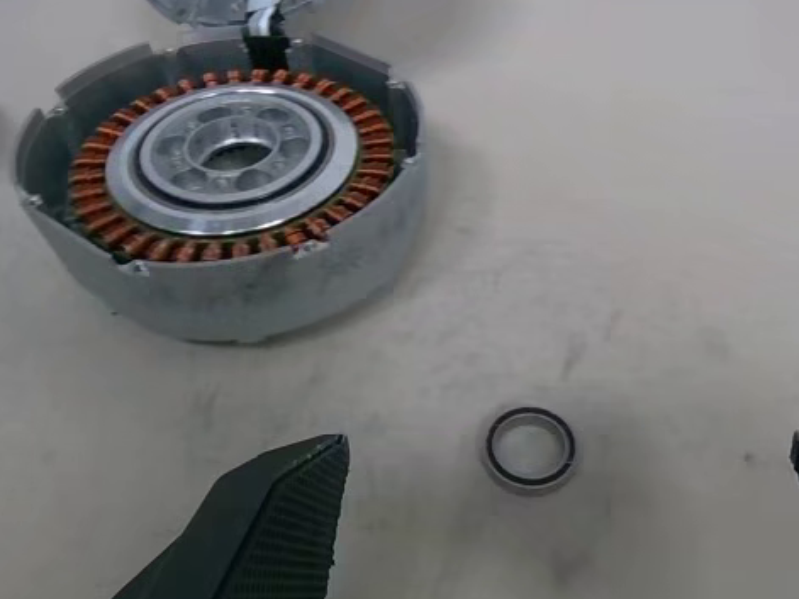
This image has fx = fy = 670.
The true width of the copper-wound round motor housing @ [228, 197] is 8.9 centimetres.
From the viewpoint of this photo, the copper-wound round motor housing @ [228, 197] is 15.0 centimetres away.
